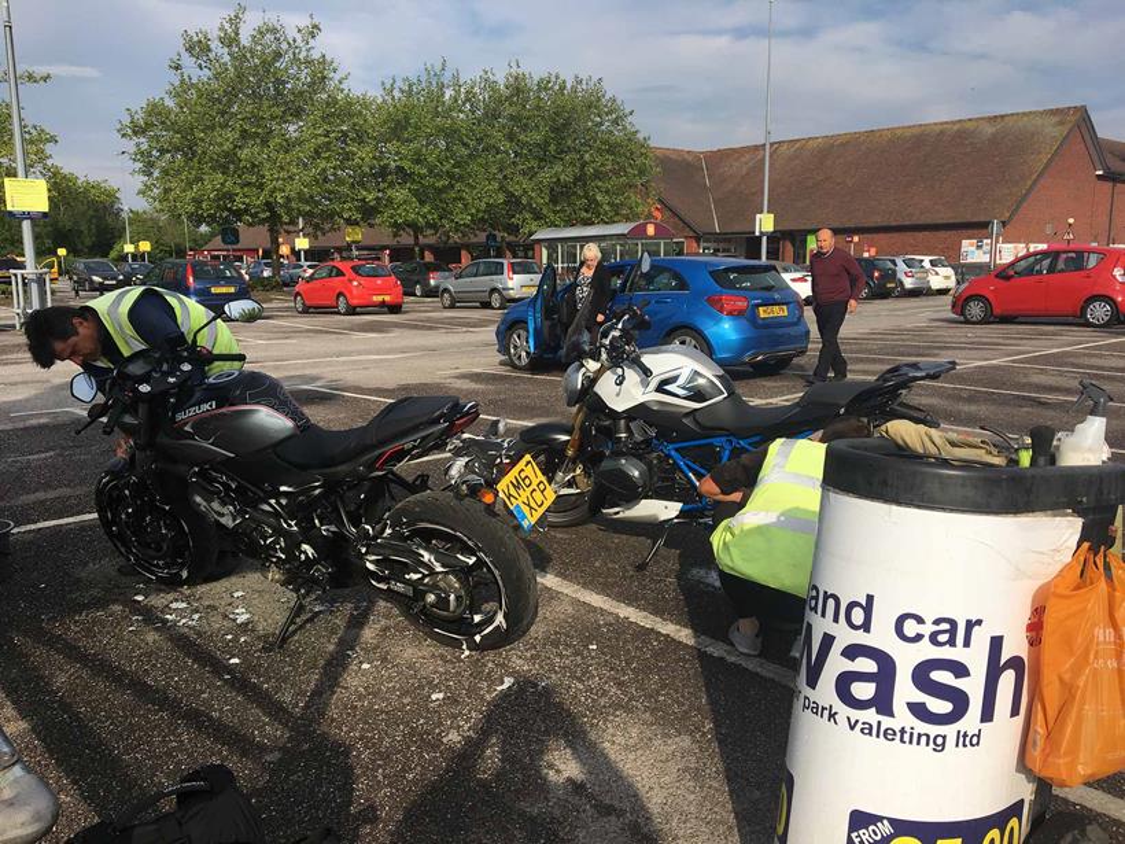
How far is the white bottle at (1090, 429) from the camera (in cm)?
196.2
